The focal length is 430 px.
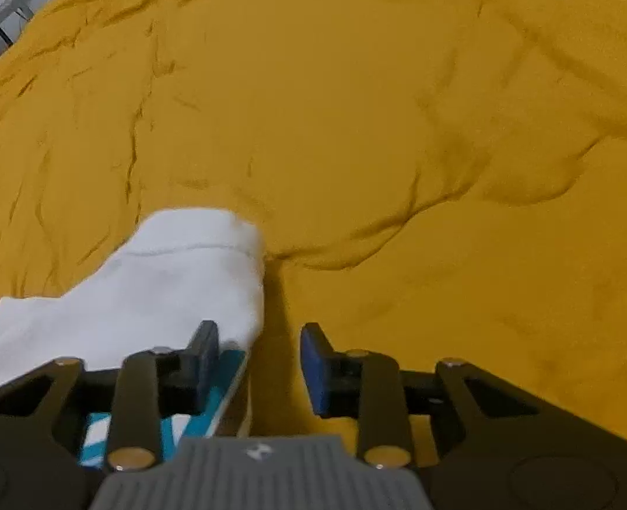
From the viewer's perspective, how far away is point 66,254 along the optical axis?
1.085 ft

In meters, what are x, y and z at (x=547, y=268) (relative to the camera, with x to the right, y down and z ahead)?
(0.105, 0.007, 0.174)

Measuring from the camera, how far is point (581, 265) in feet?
0.55

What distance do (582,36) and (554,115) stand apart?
0.325 feet

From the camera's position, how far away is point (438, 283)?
193mm

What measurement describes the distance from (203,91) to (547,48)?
307mm

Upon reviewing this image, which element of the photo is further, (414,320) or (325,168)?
(325,168)

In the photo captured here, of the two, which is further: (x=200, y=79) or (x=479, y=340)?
(x=200, y=79)

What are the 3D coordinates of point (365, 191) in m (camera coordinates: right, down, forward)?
(0.029, -0.035, 0.242)

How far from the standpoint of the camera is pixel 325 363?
0.10m

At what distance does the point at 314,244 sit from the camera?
0.766 ft

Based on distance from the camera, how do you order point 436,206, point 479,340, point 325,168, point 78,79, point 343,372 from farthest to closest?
point 78,79 > point 325,168 > point 436,206 > point 479,340 > point 343,372

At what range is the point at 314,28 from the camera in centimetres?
38.1

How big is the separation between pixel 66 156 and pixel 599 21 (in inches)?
21.99

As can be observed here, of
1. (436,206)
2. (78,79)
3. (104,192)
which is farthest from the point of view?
(78,79)

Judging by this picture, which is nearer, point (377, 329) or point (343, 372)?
point (343, 372)

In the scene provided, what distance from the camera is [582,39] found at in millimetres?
243

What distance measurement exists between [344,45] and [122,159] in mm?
232

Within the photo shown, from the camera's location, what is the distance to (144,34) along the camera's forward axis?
2.061 feet

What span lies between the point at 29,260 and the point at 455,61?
40.3 cm

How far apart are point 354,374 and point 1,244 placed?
455 mm

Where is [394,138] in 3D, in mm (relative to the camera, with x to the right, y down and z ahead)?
(50, -70, 255)

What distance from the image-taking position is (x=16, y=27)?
56.74 inches
